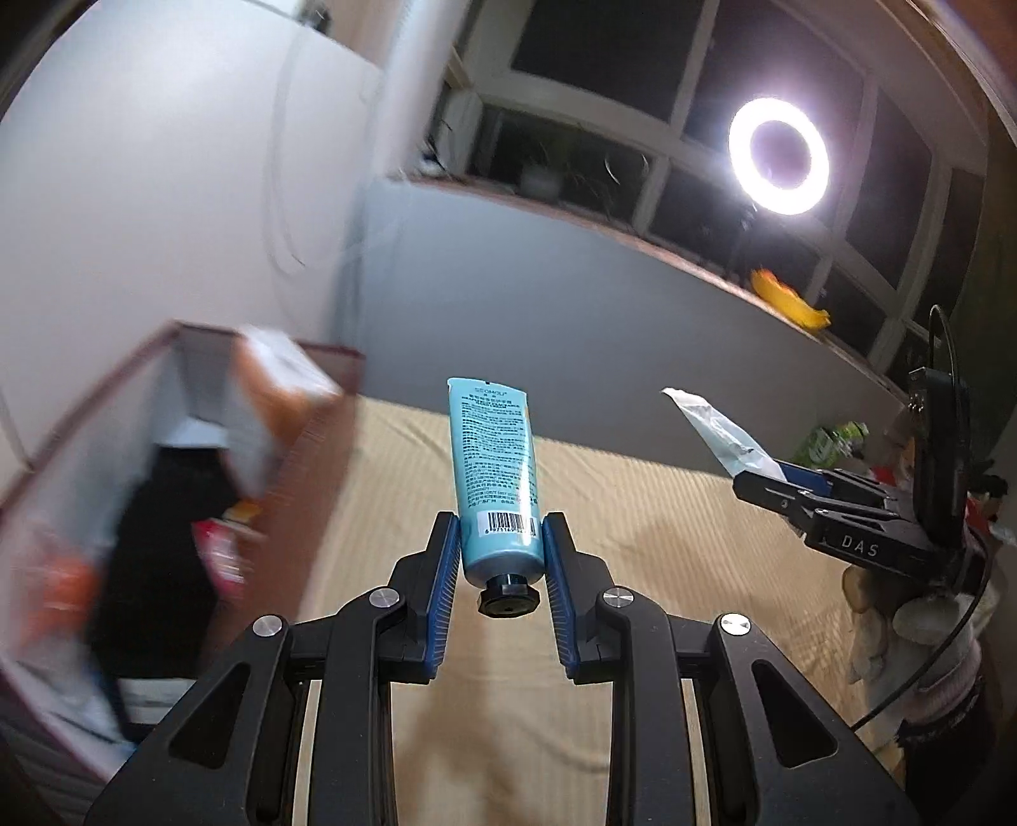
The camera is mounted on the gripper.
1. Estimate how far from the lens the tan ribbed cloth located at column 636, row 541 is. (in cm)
33.1 centimetres
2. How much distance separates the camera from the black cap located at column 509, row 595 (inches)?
4.2 inches
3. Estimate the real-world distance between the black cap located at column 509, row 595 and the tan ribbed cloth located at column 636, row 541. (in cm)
26.1 centimetres
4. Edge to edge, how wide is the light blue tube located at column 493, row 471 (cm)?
2.7 centimetres
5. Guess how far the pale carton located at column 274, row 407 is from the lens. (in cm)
19.3 centimetres
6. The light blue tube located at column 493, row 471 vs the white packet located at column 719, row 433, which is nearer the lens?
the light blue tube
